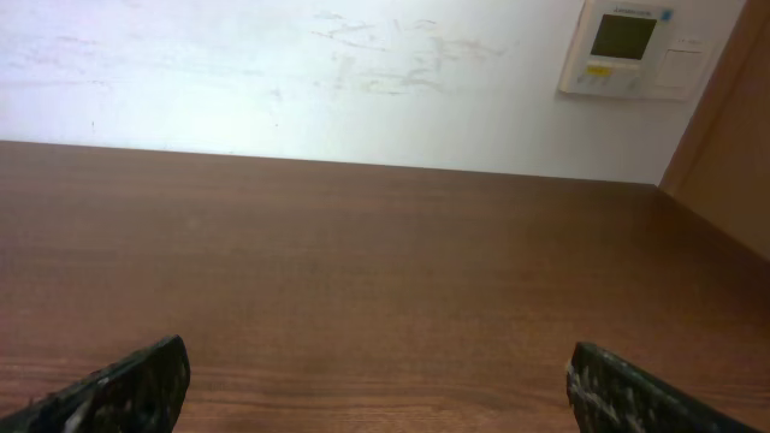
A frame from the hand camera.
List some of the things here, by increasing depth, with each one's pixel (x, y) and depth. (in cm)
white wall thermostat: [619, 48], 57.5 cm
white light switch: [679, 69], 59.9 cm

